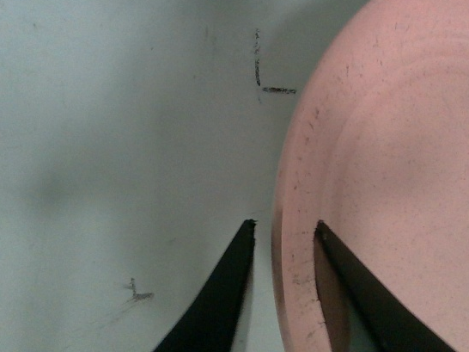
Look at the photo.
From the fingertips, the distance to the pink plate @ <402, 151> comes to 8.1cm.
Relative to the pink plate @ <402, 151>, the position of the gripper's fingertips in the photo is lower.
